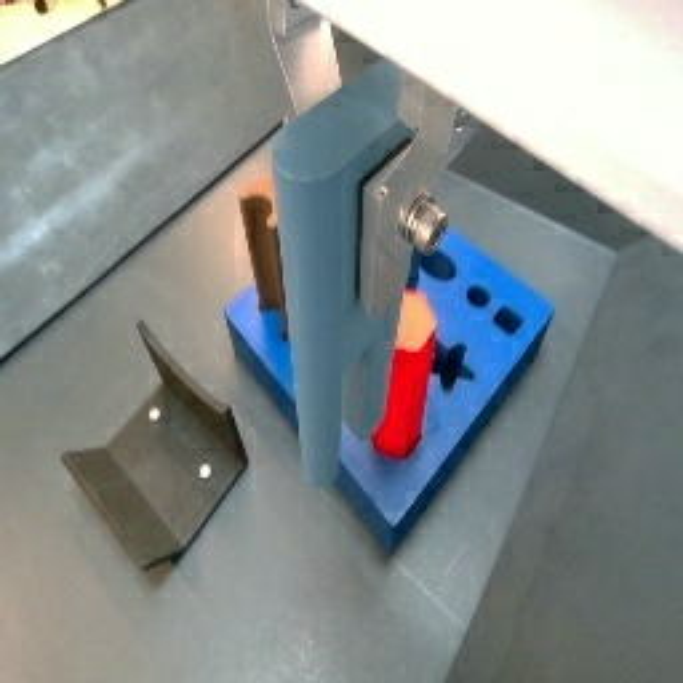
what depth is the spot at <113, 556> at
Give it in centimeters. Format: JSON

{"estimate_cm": 35.3}

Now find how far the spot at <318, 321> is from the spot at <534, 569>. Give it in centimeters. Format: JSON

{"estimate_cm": 25.8}

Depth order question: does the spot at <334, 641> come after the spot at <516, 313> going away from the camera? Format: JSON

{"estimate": false}

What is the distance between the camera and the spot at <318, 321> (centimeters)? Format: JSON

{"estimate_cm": 13.1}

